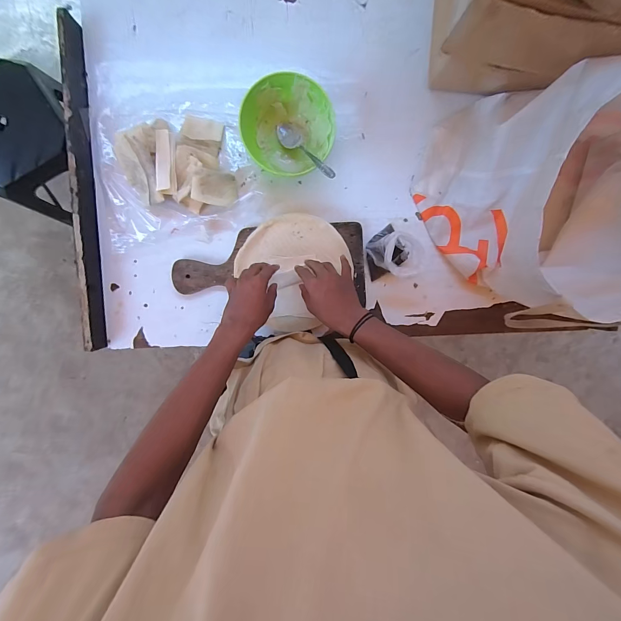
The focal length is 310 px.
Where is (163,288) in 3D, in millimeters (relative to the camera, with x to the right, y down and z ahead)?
(-271, -40, 579)

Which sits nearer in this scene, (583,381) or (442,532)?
(442,532)

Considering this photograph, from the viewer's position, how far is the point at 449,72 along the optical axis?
1.698 feet

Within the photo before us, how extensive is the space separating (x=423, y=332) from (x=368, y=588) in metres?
0.49

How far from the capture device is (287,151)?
0.56 m

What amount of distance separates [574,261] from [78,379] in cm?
167.0

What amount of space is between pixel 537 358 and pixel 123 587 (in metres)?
1.62

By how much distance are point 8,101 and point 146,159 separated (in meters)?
0.60

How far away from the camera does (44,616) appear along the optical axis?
0.22m

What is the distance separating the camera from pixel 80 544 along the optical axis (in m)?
0.26

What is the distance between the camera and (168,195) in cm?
53.9

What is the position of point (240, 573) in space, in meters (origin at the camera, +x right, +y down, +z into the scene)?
(-0.044, 0.165, 0.197)

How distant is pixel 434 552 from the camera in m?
0.19

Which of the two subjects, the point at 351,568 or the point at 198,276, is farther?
the point at 198,276

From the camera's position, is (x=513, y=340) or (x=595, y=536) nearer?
(x=595, y=536)

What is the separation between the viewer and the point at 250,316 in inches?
18.28

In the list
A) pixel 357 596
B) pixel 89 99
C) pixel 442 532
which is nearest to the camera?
pixel 357 596

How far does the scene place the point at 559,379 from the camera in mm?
1381

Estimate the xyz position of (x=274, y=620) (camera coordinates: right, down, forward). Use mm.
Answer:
(-20, 171, 173)

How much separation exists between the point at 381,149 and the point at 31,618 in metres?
0.71

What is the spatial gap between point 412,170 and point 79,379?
1463 millimetres

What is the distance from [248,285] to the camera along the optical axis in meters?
0.47

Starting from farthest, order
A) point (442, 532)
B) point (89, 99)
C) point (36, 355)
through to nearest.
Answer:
1. point (36, 355)
2. point (89, 99)
3. point (442, 532)
